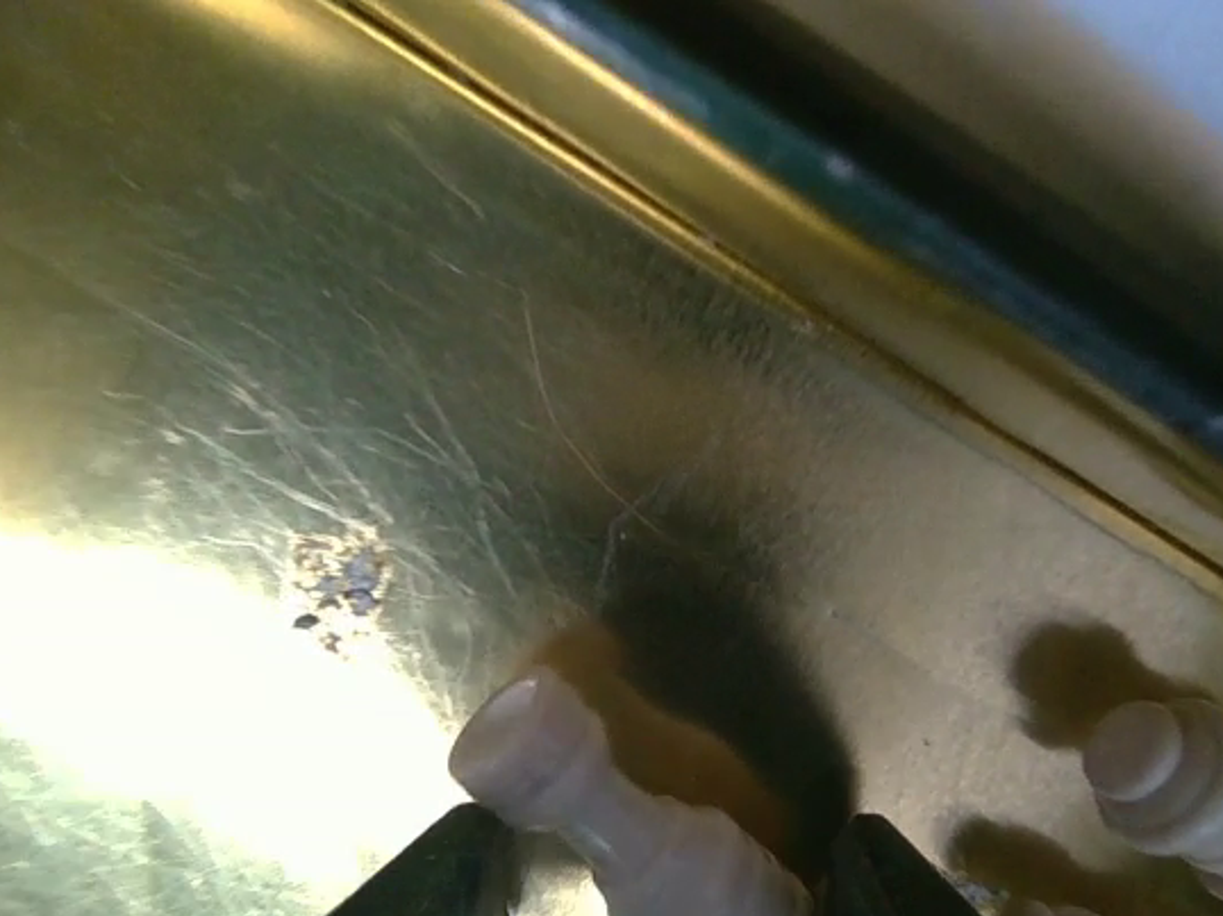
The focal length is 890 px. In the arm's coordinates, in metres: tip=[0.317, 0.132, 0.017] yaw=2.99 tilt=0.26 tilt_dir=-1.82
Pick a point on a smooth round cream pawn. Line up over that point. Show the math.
Smooth round cream pawn: at (1183, 785)
Going straight down, the gripper lands at: (679, 844)
Offset right in the image ≈ 0.045 m
Offset up in the image ≈ 0.014 m
Image right, in the arm's axes = (cos(yaw), sin(yaw)) = (cos(2.99), sin(2.99)) = (-0.989, 0.151)
Image up, in the arm's axes = (-sin(yaw), cos(yaw)) = (-0.151, -0.989)
Move = offset right × image right + offset up × image up = 0.045 × (-0.989, 0.151) + 0.014 × (-0.151, -0.989) = (-0.047, -0.007) m
New position = tip + move = (0.317, 0.132) + (-0.047, -0.007) = (0.270, 0.125) m
Length of the move = √((-0.047)² + (-0.007)²) = 0.048 m
Lined up to begin with (within 0.02 m)? 0.048 ≥ 0.02, so no
